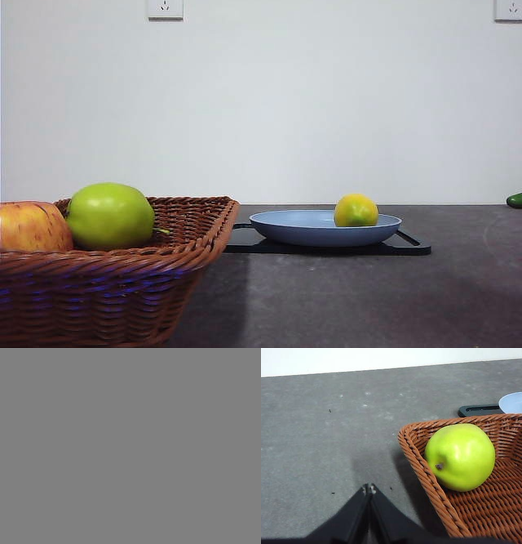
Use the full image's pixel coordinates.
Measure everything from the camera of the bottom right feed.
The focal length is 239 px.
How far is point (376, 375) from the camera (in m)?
0.69
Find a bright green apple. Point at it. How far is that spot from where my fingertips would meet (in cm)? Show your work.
Where the fingertips would meet: at (368, 491), depth ~ 13.3 cm
Bright green apple: at (459, 455), depth ~ 23.9 cm
Forward = object depth - fingertip depth = 23.9 - 13.3 = 10.6 cm
Right of the fingertips ~ 9.1 cm
Down from the fingertips ~ -1.4 cm
Total distance = sqrt(forward**2 + right**2 + down**2) = sqrt(10.6**2 + 9.1**2 + (-1.4)**2) = 14.0 cm
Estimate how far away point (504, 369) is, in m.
0.70
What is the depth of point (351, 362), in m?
0.71
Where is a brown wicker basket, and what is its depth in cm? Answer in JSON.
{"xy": [428, 475], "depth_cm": 22.5}
